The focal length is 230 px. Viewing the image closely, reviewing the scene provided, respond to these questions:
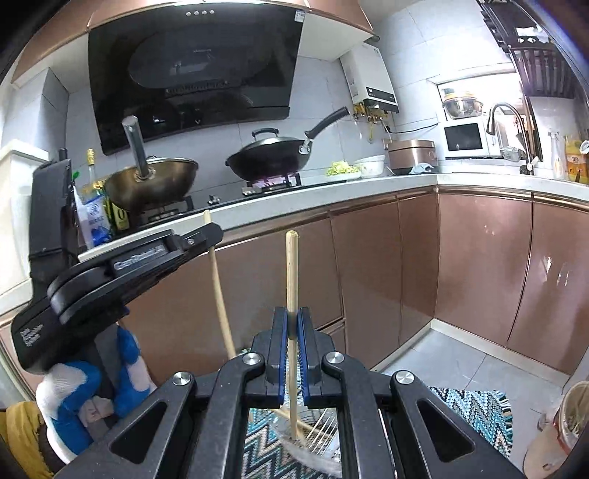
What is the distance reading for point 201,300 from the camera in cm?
45.8

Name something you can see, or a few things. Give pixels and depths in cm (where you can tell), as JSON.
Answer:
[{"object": "clear utensil holder", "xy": [317, 442]}, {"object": "trash bin", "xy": [567, 416]}, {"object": "black wok", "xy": [269, 158], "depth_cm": 68.2}, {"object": "zigzag cloth", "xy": [475, 405]}, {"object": "steel wok", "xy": [155, 184], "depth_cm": 51.0}]

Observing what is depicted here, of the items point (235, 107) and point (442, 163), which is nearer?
point (235, 107)

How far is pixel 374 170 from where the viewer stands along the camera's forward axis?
1092mm

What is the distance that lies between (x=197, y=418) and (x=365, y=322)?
737mm

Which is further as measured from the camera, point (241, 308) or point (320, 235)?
point (320, 235)

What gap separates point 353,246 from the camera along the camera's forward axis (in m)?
0.623

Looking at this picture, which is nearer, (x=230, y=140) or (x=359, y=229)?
(x=359, y=229)

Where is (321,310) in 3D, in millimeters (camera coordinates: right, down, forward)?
(85, 148, 614)

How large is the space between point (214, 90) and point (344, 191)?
69.9 cm

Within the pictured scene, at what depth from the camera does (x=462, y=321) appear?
32.19 inches

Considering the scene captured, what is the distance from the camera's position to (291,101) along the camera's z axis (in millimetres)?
1023

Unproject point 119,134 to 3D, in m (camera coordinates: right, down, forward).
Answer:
(-0.705, -0.503, 0.626)

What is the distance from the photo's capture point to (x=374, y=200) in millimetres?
630

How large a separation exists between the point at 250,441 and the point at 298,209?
19.01 inches

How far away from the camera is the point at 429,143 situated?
104.6 cm

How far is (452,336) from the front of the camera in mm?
877

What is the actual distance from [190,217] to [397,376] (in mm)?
441
